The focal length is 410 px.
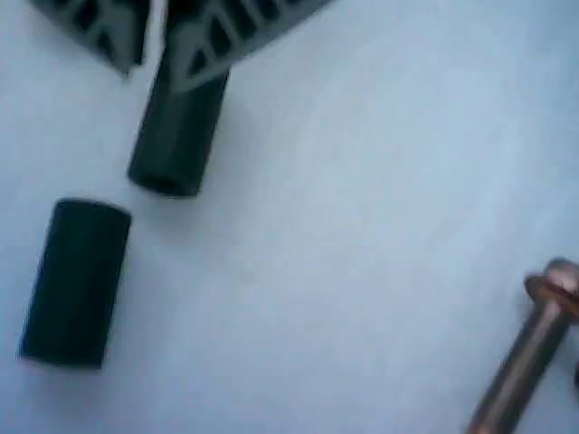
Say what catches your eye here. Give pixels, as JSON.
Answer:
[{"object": "sleeve", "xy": [167, 154]}]

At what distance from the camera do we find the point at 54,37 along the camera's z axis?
23.7 cm

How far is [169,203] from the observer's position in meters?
0.250

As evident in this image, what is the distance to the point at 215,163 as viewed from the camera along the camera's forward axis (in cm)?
24.6
